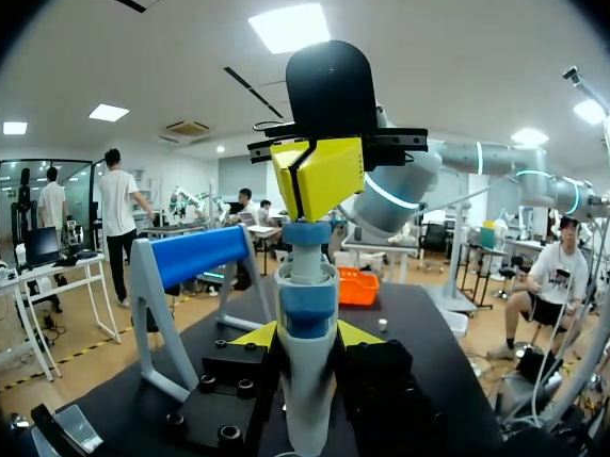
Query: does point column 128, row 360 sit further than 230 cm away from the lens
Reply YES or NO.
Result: NO
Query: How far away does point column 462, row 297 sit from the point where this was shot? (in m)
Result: 2.177
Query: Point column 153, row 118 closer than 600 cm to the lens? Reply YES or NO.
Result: YES
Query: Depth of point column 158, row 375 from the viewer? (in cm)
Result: 28.7
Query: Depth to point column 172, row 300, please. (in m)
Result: 2.207
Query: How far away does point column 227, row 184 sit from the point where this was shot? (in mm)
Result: 5992
